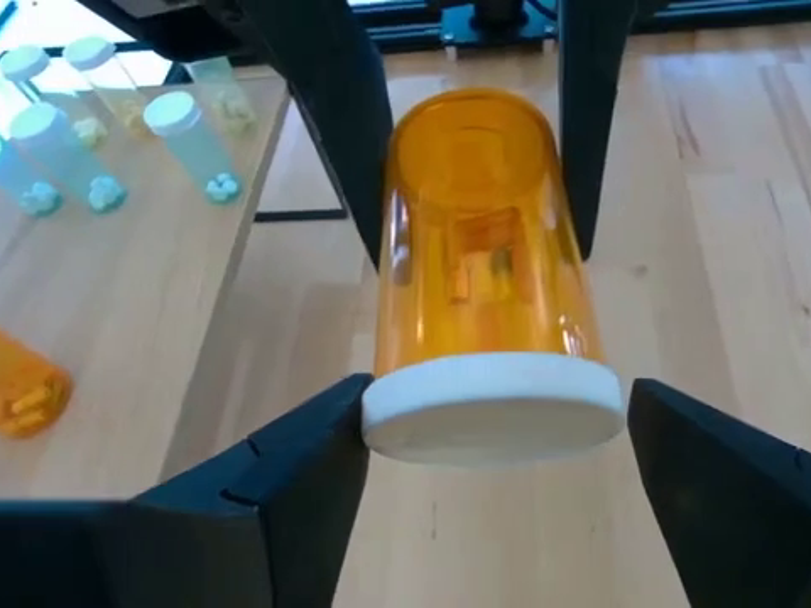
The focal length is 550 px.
What's the lateral misalignment of the white cap @ (492, 406) relative to the jaws?
left 0.4 cm
the depth at the white cap @ (492, 406)?
A) 8.3 cm B) 13.8 cm
A) 8.3 cm
